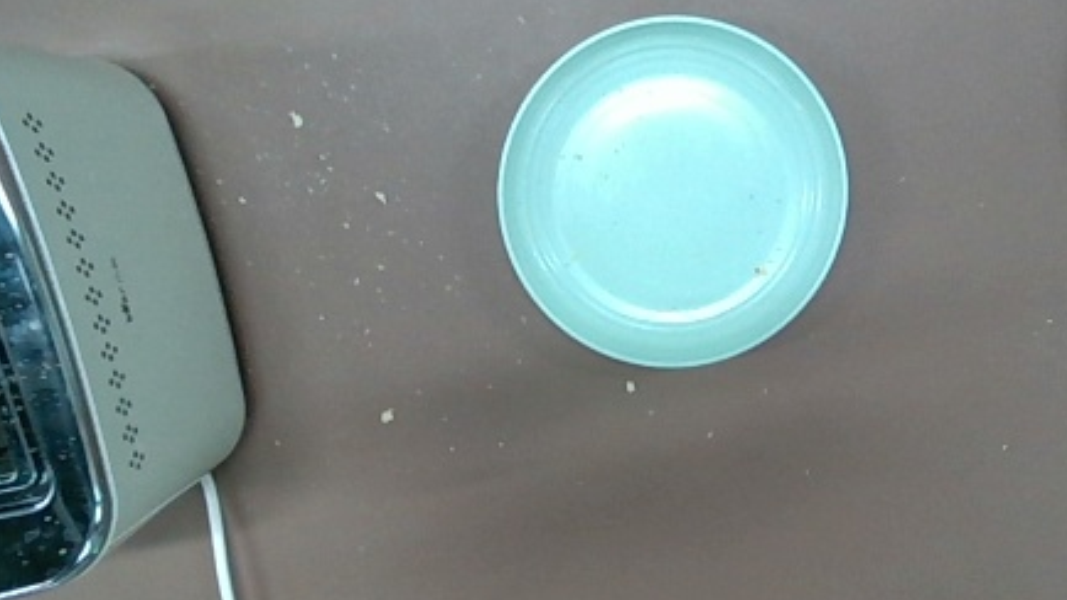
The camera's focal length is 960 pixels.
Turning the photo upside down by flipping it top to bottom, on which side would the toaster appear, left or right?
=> left
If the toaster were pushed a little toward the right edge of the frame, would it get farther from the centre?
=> no
